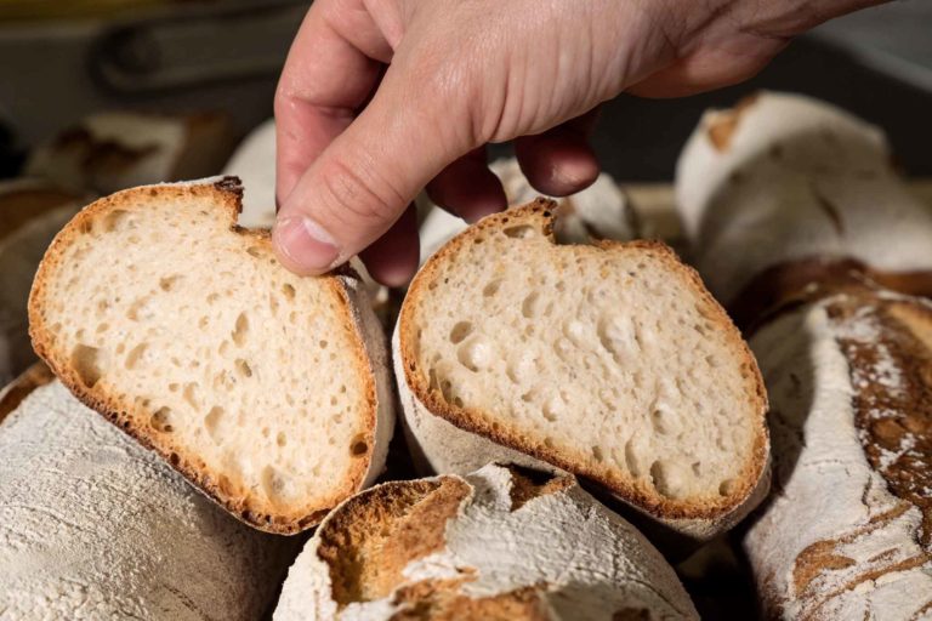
Q1. depth from camera for the bread loaf at pixel x=584, y=370
Reply in plain English.
A1. Roughly 14.5 inches from the viewpoint.

Q2. depth of the spot at pixel x=369, y=39
Reply in plain English.
A2. The spot at pixel x=369, y=39 sits about 16.8 inches away.

Q3. From this vantage point, how far off is the spot at pixel x=268, y=297? Reply in plain English.
A3. Somewhere near 14.7 inches.

Q4. The spot at pixel x=653, y=404 — depth? Reply in plain English.
A4. Looks like 14.6 inches.

Q5. Along the viewing direction, how far away is the spot at pixel x=274, y=411? Reply in plain English.
A5. 14.5 inches, roughly.

